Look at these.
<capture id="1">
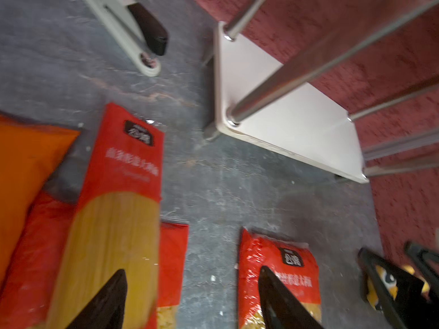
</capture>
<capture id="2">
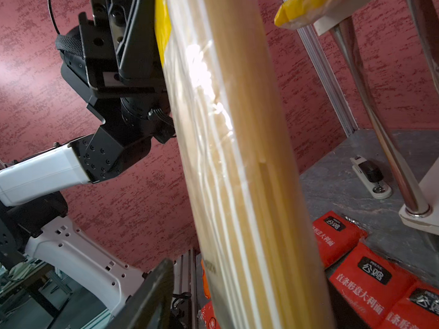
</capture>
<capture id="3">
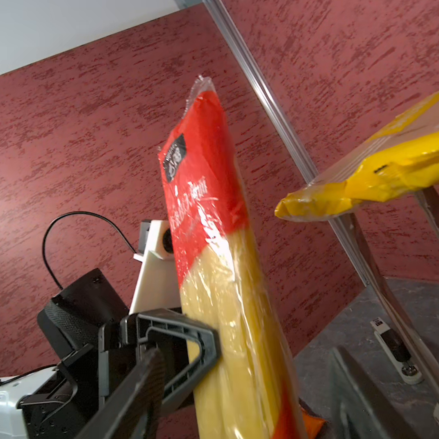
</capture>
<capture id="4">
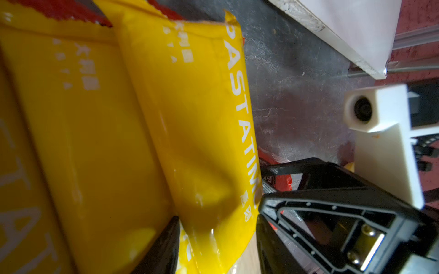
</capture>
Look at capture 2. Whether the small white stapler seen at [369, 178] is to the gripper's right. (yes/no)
yes
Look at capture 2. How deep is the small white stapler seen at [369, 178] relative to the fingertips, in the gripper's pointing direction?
The approach-axis offset between the TCP and the small white stapler seen at [369, 178] is 0.298 m.
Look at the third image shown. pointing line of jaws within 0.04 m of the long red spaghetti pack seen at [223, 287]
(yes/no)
yes
